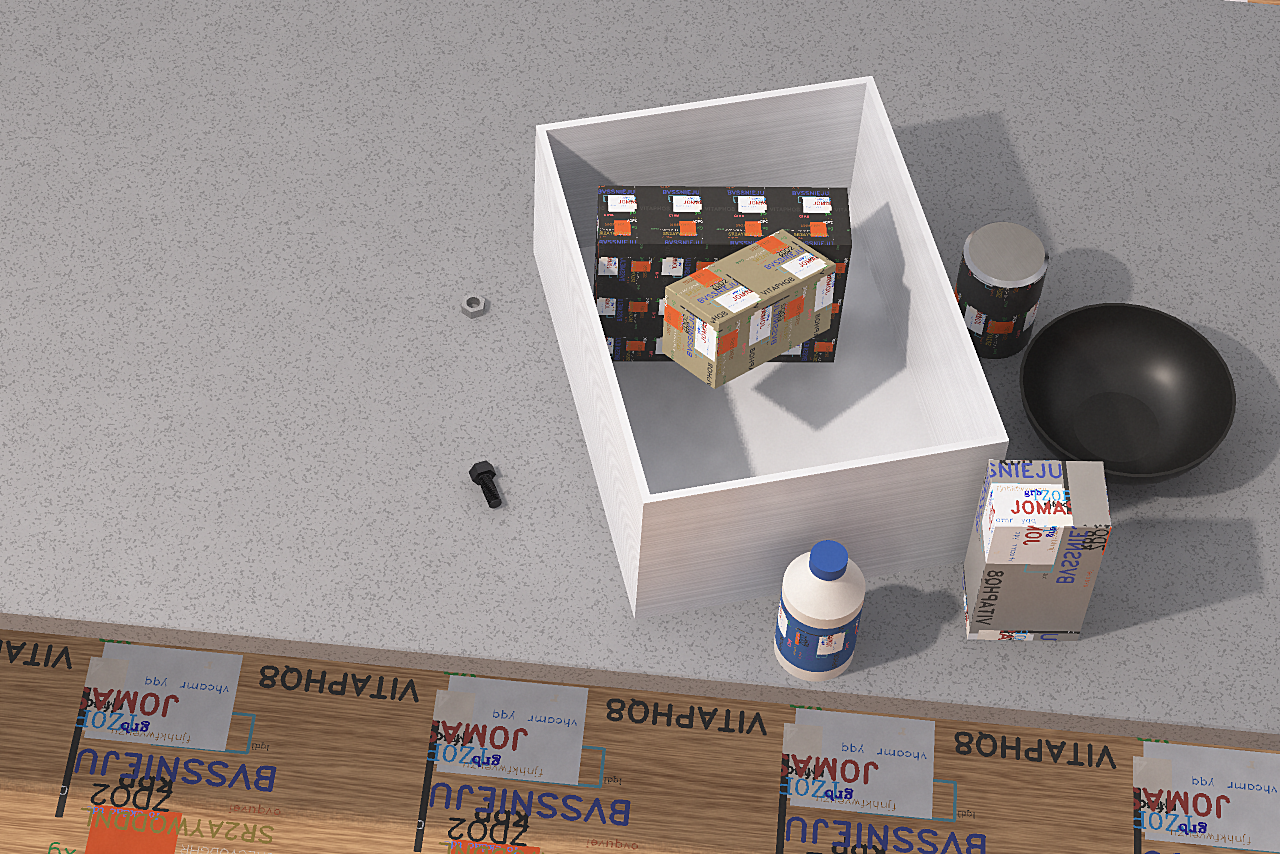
Less than 4.4 feet from the camera: is that where the bolt at (486, 482) is?
(1) Yes (2) No
(2)

The box at (1035, 549): more than 3 feet from the lens or not?
(1) Yes (2) No
(1)

The spot at pixel (517, 546): more than 20 feet from the lens or not?
(1) Yes (2) No
(2)

Estimate, in the real 3D scene, the distance from the box at (1035, 549) to the spot at pixel (701, 272).
(1) 2.4 feet (2) 1.2 feet
(2)

